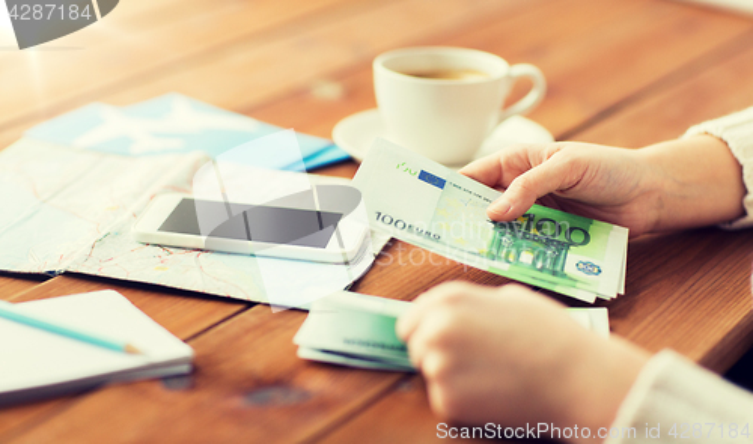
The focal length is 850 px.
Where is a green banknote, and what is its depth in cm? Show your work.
Location: (375, 331)
Edges: (294, 337), (607, 322)
Span in the image = √((607 − 294)² + (337 − 322)²) = 313 px
Physical span ≈ 13.8 cm
Distance from the camera = focal length × physical span ÷ span in the image = 850 × 13.8 ÷ 313 = 37.5 cm
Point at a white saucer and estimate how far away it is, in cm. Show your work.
Location: (374, 127)
Edges: (332, 133), (553, 137)
Span in the image = √((553 − 332)² + (137 − 133)²) = 221 px
Physical span ≈ 14.5 cm
Distance from the camera = focal length × physical span ÷ span in the image = 850 × 14.5 ÷ 221 = 55.8 cm
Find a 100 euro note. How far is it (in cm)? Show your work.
Location: (484, 241)
Edges: (354, 178), (622, 277)
Span in the image = √((622 − 354)² + (277 − 178)²) = 286 px
Physical span ≈ 14.5 cm
Distance from the camera = focal length × physical span ÷ span in the image = 850 × 14.5 ÷ 286 = 43.1 cm
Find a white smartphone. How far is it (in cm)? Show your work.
Location: (250, 229)
Edges: (136, 220), (365, 238)
Span in the image = √((365 − 136)² + (238 − 220)²) = 230 px
Physical span ≈ 11.7 cm
Distance from the camera = focal length × physical span ÷ span in the image = 850 × 11.7 ÷ 230 = 43.2 cm
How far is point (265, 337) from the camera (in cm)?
38.4
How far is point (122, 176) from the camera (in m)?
0.495
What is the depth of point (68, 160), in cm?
50.9
